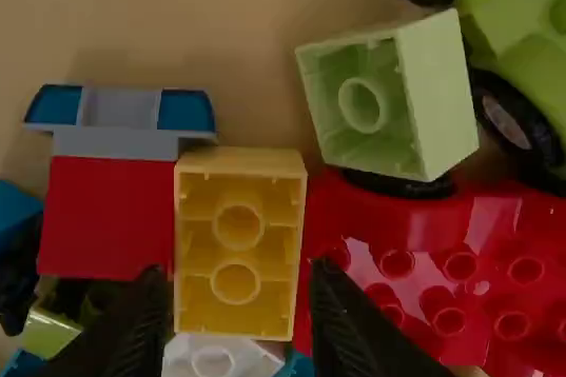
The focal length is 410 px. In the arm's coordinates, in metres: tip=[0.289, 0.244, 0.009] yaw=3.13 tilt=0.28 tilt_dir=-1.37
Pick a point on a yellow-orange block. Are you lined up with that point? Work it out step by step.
Yellow-orange block: pixel (239, 218)
Spot straight below the gripper: (241, 267)
Gap right in the image ~ 0.000 m
Gap up in the image ~ 0.012 m
Image right, in the arm's axes = (cos(yaw), sin(yaw)) = (cos(3.13), sin(3.13)) = (-1.000, 0.012)
Image up, in the arm's axes = (-sin(yaw), cos(yaw)) = (-0.012, -1.000)
Move = gap right * image right + gap up * image up = 0.000 * (-1.000, 0.012) + 0.012 * (-0.012, -1.000) = (0.000, -0.012) m
Target = tip + move = (0.289, 0.244) + (0.000, -0.012) = (0.289, 0.232) m
Distance to move = sqrt(0.000**2 + (-0.012)**2) = 0.012 m
Lined up (within 0.02 m)? 0.012 < 0.02, so yes
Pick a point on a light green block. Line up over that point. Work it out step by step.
Light green block: pixel (392, 98)
Spot straight below the gripper: (241, 267)
Gap right in the image ~ 0.034 m
Gap up in the image ~ 0.042 m
Image right, in the arm's axes = (cos(yaw), sin(yaw)) = (cos(3.13), sin(3.13)) = (-1.000, 0.012)
Image up, in the arm's axes = (-sin(yaw), cos(yaw)) = (-0.012, -1.000)
Move = gap right * image right + gap up * image up = 0.034 * (-1.000, 0.012) + 0.042 * (-0.012, -1.000) = (-0.035, -0.042) m
Target = tip + move = (0.289, 0.244) + (-0.035, -0.042) = (0.254, 0.202) m
Distance to move = sqrt((-0.035)**2 + (-0.042)**2) = 0.055 m
Lined up before moving (within 0.02 m)? 0.055 >= 0.02, so no
